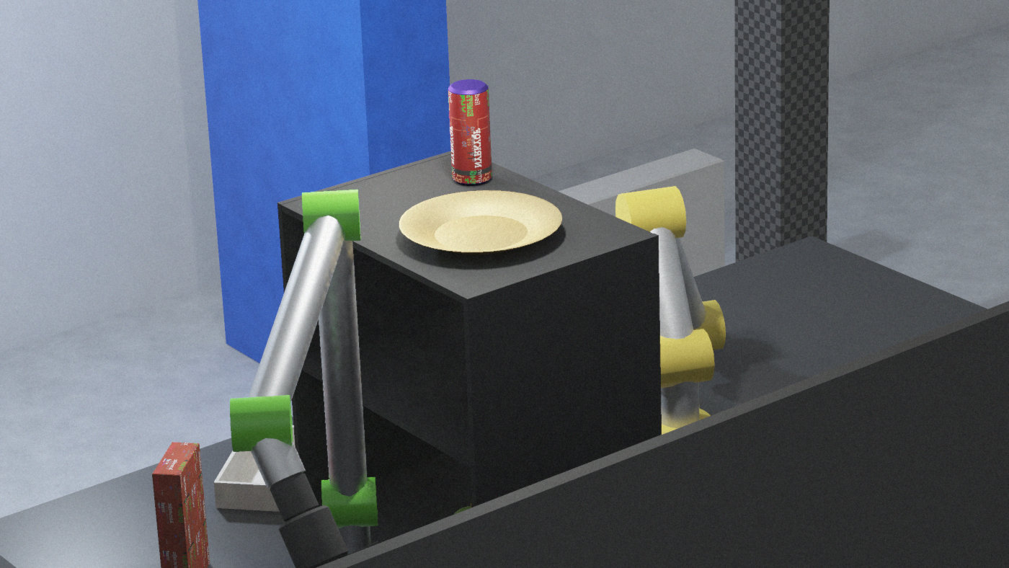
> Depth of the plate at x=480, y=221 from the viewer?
That's 11.8ft.
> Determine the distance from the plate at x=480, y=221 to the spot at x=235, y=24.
7.0ft or so.
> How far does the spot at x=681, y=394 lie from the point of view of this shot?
That's 13.0ft.
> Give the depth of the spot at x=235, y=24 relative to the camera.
Roughly 18.4ft from the viewpoint.
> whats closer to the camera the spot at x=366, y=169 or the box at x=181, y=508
It's the box at x=181, y=508.
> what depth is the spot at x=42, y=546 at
12.5ft from the camera.
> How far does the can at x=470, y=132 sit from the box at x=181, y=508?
It's about 2.0ft.
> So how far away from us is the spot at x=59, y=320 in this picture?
Approximately 20.0ft.
